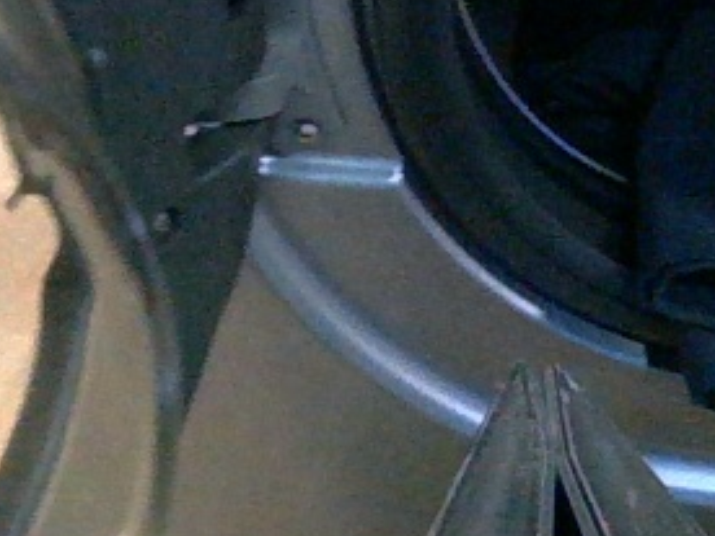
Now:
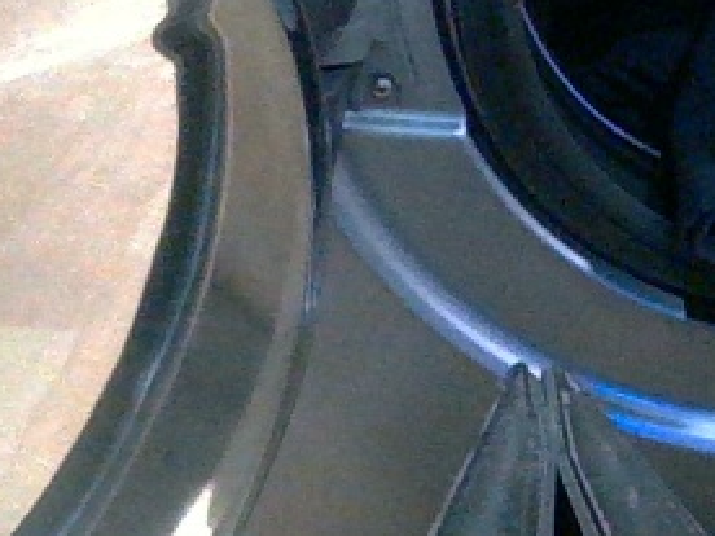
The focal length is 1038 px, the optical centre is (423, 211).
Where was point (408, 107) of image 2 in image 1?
[335, 152]
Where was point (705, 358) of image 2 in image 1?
[669, 406]
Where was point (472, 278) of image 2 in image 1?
[416, 327]
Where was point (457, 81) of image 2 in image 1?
[389, 124]
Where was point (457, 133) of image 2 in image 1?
[391, 180]
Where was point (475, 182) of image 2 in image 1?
[413, 231]
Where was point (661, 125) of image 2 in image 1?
[629, 143]
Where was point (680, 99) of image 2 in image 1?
[646, 121]
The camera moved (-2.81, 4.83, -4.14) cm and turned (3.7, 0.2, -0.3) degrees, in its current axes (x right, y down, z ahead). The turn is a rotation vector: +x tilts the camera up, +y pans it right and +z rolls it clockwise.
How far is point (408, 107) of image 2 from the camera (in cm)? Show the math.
Match in image 1: (335, 152)
Lens distortion: small
Corrected for the turn = (335, 152) rotated by (-3.7, -0.2, 0.3) degrees = (332, 219)
Shift in y = 219 - 107 = 112 px
Pixels from centre = 219 - 211 = 8 px
Depth = (focal length * move down - pixels from centre * move ahead) / shift = (1038 * 4.83 - 8 * (-4.14)) / 112 = (5013.54 - (-33.12)) / 112 = 5046.66 / 112 = 45.1 cm
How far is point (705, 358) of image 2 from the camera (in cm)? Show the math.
Match in image 1: (669, 406)
Lens distortion: small
Corrected for the turn = (669, 406) rotated by (-3.7, -0.2, 0.3) degrees = (667, 477)
Shift in y = 477 - 358 = 119 px
Pixels from centre = 477 - 211 = 266 px
Depth = (focal length * move down - pixels from centre * move ahead) / shift = (1038 * 4.83 - 266 * (-4.14)) / 119 = (5013.54 - (-1101.24)) / 119 = 6114.78 / 119 = 51.4 cm
